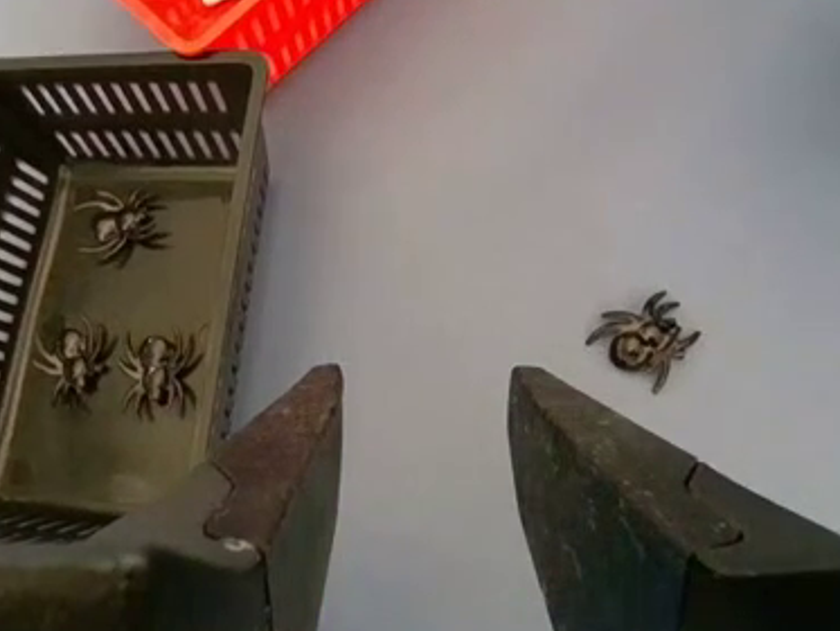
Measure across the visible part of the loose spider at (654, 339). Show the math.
True size: about 2.4 cm
Edges: (615, 311), (680, 359)
Apparent size = sqrt((680 - 615)^2 + (359 - 311)^2) = 81 px
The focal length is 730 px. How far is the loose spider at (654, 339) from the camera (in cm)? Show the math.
Depth = focal length * true size / apparent size = 730 * 2.4 / 81 = 21.6 cm
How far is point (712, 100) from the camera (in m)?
0.246
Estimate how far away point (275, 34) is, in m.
0.252
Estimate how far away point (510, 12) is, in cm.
27.3
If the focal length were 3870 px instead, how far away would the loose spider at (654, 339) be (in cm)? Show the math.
Depth = focal length * true size / apparent size = 3870 * 2.4 / 81 = 114.7 cm
